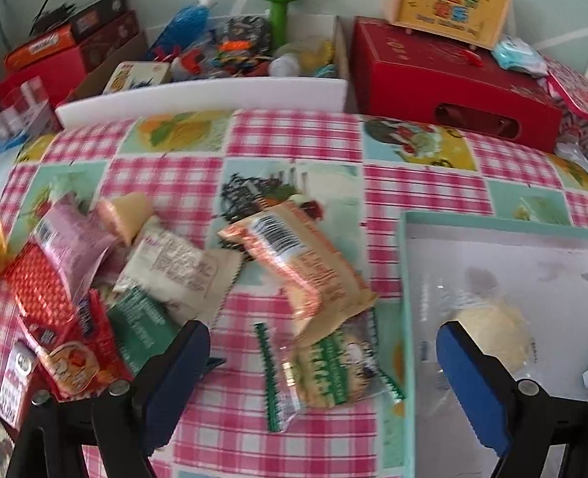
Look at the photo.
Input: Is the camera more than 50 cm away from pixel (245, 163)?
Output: no
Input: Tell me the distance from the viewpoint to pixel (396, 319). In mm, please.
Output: Estimated at 196 mm.
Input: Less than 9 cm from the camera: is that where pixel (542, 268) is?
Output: no
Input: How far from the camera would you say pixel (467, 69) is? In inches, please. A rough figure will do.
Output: Somewhere near 14 in.
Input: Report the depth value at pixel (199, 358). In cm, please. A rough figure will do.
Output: I'd say 10 cm.
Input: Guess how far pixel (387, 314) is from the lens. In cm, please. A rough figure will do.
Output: About 20 cm.
